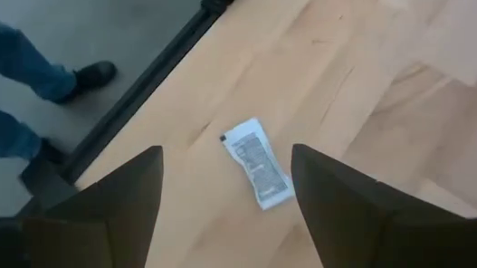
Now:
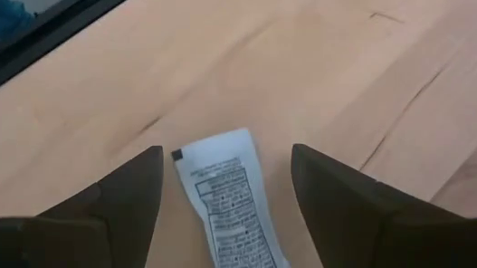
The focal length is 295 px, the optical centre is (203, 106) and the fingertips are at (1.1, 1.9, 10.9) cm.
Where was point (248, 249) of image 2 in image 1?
[267, 174]
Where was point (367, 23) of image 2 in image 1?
[310, 47]
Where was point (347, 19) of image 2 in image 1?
[299, 47]
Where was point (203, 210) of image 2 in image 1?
[241, 161]
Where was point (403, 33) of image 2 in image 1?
[331, 48]
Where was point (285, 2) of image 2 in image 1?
[263, 44]
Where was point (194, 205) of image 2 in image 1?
[236, 160]
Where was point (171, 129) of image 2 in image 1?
[217, 125]
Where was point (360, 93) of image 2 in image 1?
[311, 87]
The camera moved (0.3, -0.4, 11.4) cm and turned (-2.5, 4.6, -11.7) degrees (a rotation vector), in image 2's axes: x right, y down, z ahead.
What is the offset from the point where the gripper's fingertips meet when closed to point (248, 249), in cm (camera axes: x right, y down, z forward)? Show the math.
In image 1: (267, 174)
Lens distortion: small
Without the rotation = (267, 174) rotated by (2.5, -4.6, 11.7) degrees = (229, 169)
Shift in y = 169 - 249 = -80 px
Pixels from centre = 169 - 106 = 63 px
Depth = (focal length * move down - pixels from centre * move ahead) / shift = (295 * (-0.4) - 63 * 11.4) / (-80) = (-118 - 718.2) / (-80) = -836.2 / (-80) = 10.5 cm
Right of the camera = (x - centre x) * depth / focal length = (248 - 203) * 10.5 / 295 = 1.6 cm
Down from the camera = (y - centre y) * depth / focal length = (249 - 106) * 10.5 / 295 = 5.1 cm
Offset = (right, down, depth) - fingertips = (1.6, 5.1, 10.5) - (1.1, 1.9, 10.9) = (0.5, 3.2, -0.4) cm
Between the fingers? no
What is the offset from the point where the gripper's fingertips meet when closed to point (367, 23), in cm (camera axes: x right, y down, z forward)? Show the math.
In image 1: (310, 47)
Lens distortion: small
Without the rotation = (310, 47) rotated by (2.5, -4.6, 11.7) degrees = (296, 56)
Shift in x = 296 - 367 = -71 px
Pixels from centre = 296 - 203 = 93 px
Depth = (focal length * move right - pixels from centre * move ahead) / shift = (295 * 0.3 - 93 * 11.4) / (-71) = (88.5 - 1060.2) / (-71) = -971.7 / (-71) = 13.7 cm
Right of the camera = (x - centre x) * depth / focal length = (367 - 203) * 13.7 / 295 = 7.6 cm
Down from the camera = (y - centre y) * depth / focal length = (23 - 106) * 13.7 / 295 = -3.9 cm
Offset = (right, down, depth) - fingertips = (7.6, -3.9, 13.7) - (1.1, 1.9, 10.9) = (6.5, -5.8, 2.8) cm
Between the fingers? no
